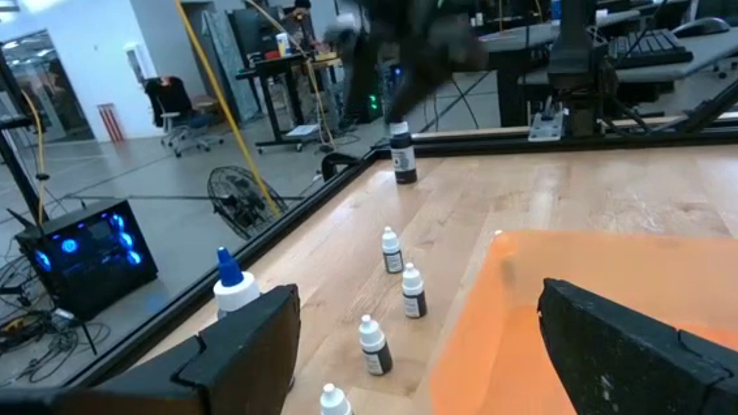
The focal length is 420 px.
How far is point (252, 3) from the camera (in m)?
4.234
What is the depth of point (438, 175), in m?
0.683
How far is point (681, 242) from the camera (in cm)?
29.9
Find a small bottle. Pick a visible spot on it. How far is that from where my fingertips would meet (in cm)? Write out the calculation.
Where the fingertips would meet: pixel (416, 292), depth ≈ 11.0 cm
Small bottle: pixel (372, 338), depth ≈ 30.0 cm
Ahead = object depth - fingertip depth = 30.0 - 11.0 = 19.0 cm
Right of the fingertips ≈ -1.4 cm
Down from the fingertips ≈ 6.6 cm
Total distance = √(ahead² + right² + down²) = √(19.0² + (-1.4)² + 6.6²) = 20.2 cm
